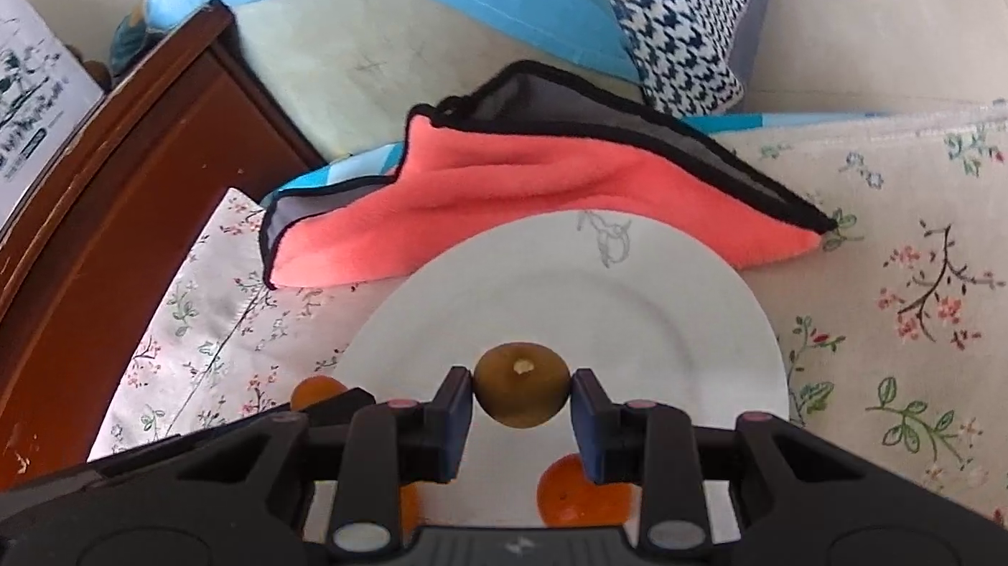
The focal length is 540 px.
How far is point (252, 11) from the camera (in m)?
0.36
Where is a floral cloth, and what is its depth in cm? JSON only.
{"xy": [938, 324], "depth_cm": 15.2}
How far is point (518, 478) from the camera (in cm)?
19.0
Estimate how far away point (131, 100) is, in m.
0.32
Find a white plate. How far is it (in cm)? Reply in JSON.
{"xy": [623, 295], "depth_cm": 21.7}
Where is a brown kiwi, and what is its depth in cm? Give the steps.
Pixel: (519, 379)
Opposite edges: (521, 342), (521, 427)
Size in pixels = 427 - 342 = 85 px
Physical size ≈ 2.3 cm
Distance = focal length * physical size / size in pixels = 540 * 2.3 / 85 = 14.6 cm
